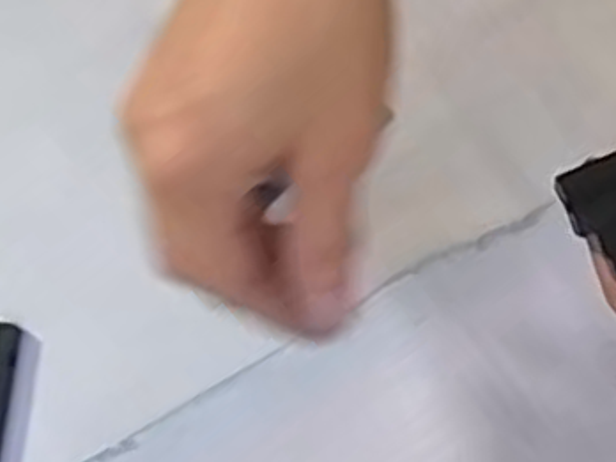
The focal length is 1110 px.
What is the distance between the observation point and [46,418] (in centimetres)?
40.5

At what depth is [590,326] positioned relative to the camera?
15.64 inches

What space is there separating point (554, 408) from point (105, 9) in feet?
0.773

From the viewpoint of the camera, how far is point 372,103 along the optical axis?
282mm

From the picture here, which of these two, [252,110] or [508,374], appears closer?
[252,110]

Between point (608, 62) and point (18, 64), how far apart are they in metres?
0.230

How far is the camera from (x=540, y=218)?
41.0 cm

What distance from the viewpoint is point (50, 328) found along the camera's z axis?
0.412m

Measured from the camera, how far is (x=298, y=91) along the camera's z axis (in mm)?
274

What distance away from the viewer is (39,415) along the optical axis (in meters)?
0.405

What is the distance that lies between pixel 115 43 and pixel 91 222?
0.077 metres

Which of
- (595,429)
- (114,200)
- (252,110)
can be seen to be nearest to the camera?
(252,110)

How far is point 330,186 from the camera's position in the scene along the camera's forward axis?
28.8 cm

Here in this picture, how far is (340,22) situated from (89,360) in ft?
0.617

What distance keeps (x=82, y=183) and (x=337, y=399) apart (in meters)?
0.125

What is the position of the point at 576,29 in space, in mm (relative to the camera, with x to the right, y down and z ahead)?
(107, -81, 436)

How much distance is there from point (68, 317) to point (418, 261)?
0.418 feet

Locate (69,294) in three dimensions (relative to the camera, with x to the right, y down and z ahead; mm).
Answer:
(-85, 23, 415)

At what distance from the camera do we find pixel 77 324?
1.353 ft

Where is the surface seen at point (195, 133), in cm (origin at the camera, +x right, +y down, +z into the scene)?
(-2.7, -2.4, 27.5)

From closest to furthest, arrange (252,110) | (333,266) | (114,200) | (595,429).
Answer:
(252,110)
(333,266)
(595,429)
(114,200)

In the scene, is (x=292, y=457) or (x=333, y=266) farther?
(x=292, y=457)

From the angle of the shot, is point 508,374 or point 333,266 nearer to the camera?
point 333,266
